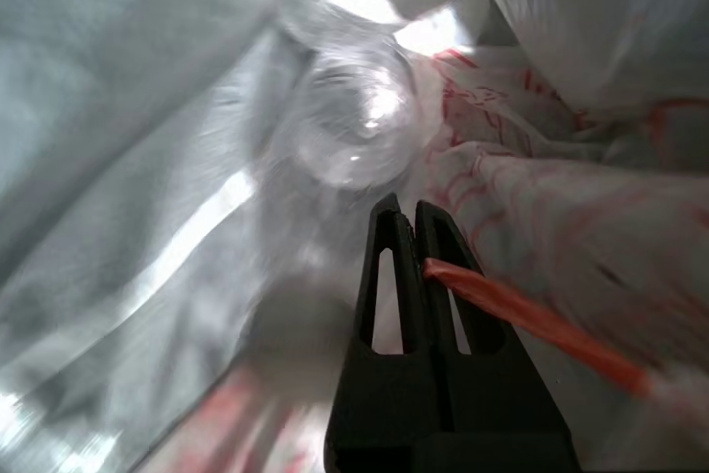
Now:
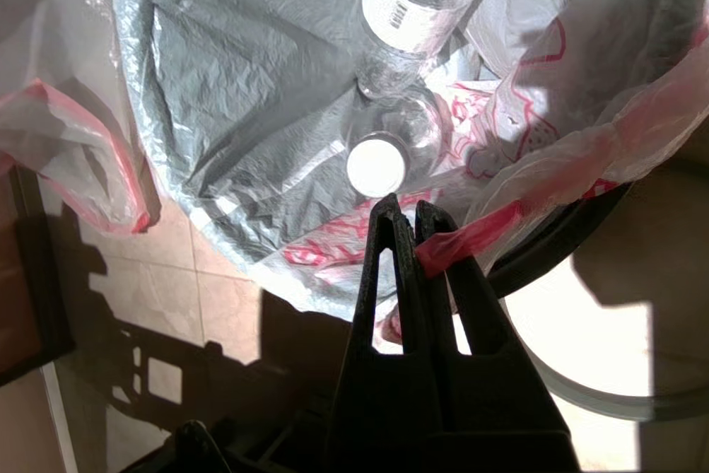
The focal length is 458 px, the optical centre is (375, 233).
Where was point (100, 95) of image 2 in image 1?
out of view
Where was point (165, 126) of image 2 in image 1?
out of view
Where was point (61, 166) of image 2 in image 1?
out of view
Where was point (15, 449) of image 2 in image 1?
out of view
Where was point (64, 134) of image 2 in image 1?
out of view
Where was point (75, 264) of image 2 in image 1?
out of view
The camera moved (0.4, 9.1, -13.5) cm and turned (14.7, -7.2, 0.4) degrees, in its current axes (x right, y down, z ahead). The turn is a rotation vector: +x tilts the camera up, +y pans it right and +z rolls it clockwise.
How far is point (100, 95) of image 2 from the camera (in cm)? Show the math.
Match in image 1: out of view, so can't triangulate
Estimated depth ≈ 58.7 cm
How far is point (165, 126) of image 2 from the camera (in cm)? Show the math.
Match in image 1: out of view, so can't triangulate
Estimated depth ≈ 24.4 cm
